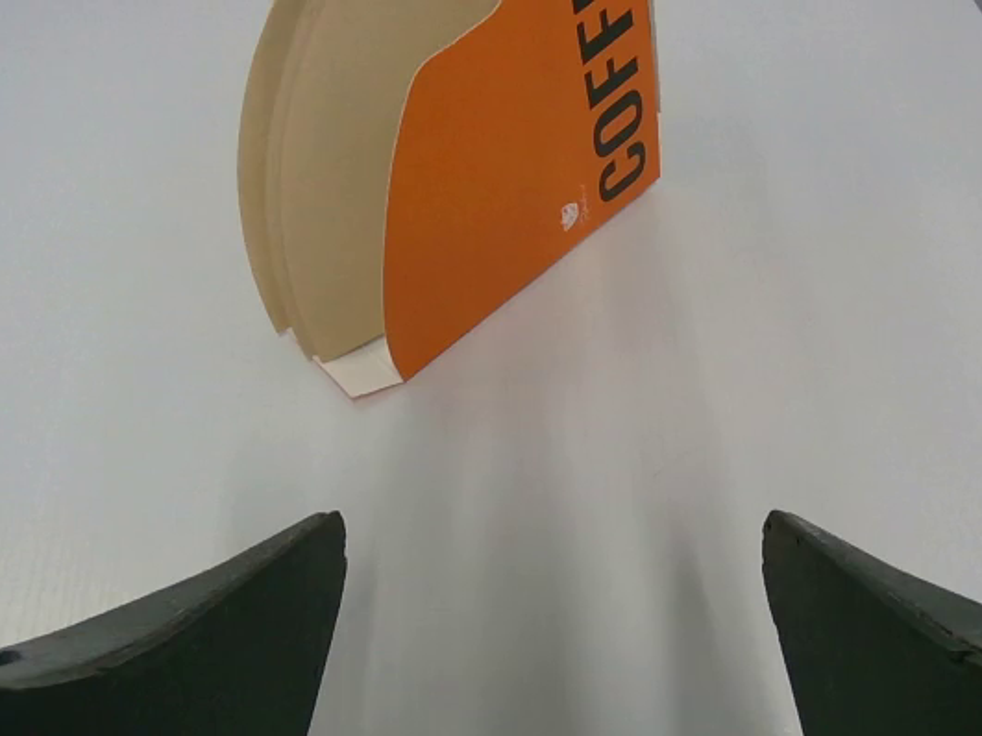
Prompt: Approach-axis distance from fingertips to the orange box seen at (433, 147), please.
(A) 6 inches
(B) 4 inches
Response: (B) 4 inches

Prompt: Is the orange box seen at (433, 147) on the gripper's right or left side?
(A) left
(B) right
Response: (A) left

